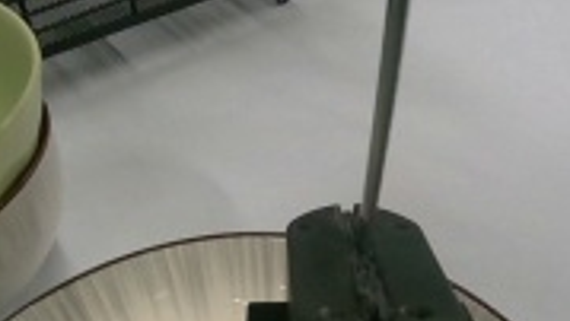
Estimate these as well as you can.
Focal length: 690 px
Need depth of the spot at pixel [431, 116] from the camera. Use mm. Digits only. 324
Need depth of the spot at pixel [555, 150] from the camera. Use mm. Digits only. 299
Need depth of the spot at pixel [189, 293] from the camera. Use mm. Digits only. 213
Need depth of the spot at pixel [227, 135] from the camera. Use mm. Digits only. 323
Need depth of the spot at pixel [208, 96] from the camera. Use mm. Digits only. 348
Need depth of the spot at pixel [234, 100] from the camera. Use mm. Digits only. 345
